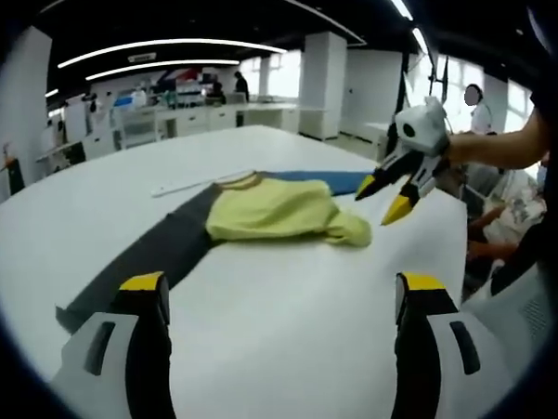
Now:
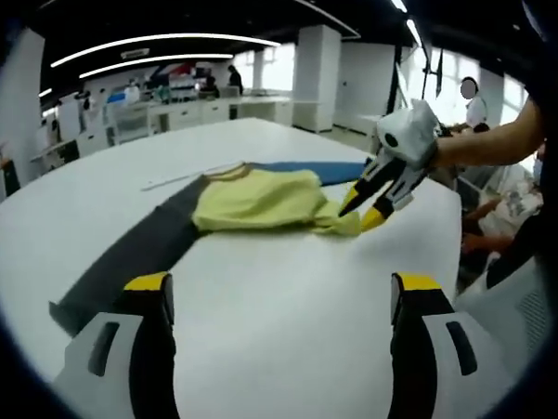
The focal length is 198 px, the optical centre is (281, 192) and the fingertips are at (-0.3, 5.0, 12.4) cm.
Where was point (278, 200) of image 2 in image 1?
[292, 210]
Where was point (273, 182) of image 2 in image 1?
[287, 192]
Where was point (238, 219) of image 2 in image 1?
[253, 229]
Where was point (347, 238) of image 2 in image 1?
[359, 248]
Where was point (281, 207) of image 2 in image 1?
[295, 217]
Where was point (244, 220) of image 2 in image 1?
[259, 230]
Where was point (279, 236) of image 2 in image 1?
[293, 246]
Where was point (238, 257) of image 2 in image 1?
[253, 267]
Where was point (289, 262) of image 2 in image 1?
[304, 272]
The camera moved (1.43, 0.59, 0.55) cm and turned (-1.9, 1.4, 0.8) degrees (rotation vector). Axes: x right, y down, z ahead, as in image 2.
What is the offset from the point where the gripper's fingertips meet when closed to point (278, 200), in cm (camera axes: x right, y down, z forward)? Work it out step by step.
In image 1: (292, 210)
Lens distortion: small
With the camera's turn undone = (292, 210) rotated by (1.9, -1.4, -0.8) degrees = (287, 203)
Shift in x = 287 - 278 = 9 px, too small to triangulate
Estimated depth ~ 31.8 cm
Right of the camera = (x - centre x) * depth / focal length = (278 - 281) * 31.8 / 198 = -0.5 cm
Down from the camera = (y - centre y) * depth / focal length = (200 - 192) * 31.8 / 198 = 1.3 cm
From the fingertips = (right, down, depth) - fingertips = (-0.5, 1.3, 31.8) - (-0.3, 5.0, 12.4) = (-0.2, -3.7, 19.4) cm
Would closing now pinch that exact spot? no
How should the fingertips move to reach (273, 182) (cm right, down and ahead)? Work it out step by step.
In image 1: (287, 192)
Lens distortion: small
With the camera's turn undone = (287, 192) rotated by (1.9, -1.4, -0.8) degrees = (282, 185)
Shift in x = 282 - 273 = 9 px, too small to triangulate
Estimated depth ~ 32.8 cm
Right of the camera = (x - centre x) * depth / focal length = (273 - 281) * 32.8 / 198 = -1.3 cm
Down from the camera = (y - centre y) * depth / focal length = (182 - 192) * 32.8 / 198 = -1.7 cm
From the fingertips = (right, down, depth) - fingertips = (-1.3, -1.7, 32.8) - (-0.3, 5.0, 12.4) = (-1.0, -6.7, 20.4) cm
Would closing now pinch that exact spot? no
